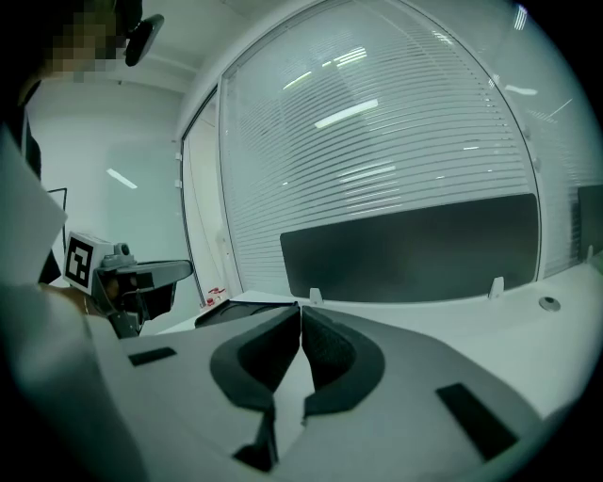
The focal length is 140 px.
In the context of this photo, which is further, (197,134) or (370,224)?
(197,134)

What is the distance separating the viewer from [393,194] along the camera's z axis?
32.1cm

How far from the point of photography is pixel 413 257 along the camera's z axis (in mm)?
288

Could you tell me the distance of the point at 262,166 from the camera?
0.547m

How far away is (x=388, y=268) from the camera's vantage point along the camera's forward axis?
1.062 ft

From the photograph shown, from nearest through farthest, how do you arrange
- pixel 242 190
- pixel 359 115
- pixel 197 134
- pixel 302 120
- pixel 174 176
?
1. pixel 359 115
2. pixel 302 120
3. pixel 242 190
4. pixel 174 176
5. pixel 197 134

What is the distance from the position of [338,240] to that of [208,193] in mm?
1898

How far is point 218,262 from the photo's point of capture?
1.695 meters

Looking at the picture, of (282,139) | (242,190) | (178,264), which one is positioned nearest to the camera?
(178,264)

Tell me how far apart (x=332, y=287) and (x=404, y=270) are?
210 millimetres

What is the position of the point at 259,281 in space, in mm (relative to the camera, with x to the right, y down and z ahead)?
(-193, 207, 649)

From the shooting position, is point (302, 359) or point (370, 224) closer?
point (302, 359)

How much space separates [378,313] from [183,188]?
6.090 feet

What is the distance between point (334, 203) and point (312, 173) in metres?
0.124

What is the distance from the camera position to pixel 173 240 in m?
1.151

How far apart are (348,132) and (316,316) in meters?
0.473

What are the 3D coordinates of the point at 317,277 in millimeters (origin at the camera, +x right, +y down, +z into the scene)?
(57, 125, 438)

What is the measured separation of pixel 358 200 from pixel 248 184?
1.582ft

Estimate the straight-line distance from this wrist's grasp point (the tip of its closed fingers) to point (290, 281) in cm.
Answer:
41.0

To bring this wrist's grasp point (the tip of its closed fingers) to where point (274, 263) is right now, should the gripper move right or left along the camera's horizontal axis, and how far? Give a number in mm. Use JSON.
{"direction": "left", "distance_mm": 97}

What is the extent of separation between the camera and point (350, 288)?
386mm

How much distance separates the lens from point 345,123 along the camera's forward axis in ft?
1.155

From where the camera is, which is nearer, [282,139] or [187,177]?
[282,139]

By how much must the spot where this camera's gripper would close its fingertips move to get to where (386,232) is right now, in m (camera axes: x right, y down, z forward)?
(0.219, -0.067, 0.210)

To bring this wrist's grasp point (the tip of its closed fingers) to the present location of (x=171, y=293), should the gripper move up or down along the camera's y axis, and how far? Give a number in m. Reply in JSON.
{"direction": "down", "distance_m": 0.034}

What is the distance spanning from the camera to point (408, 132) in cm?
26.8

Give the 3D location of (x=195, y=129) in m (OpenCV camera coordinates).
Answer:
(-1.363, -1.417, 1.332)
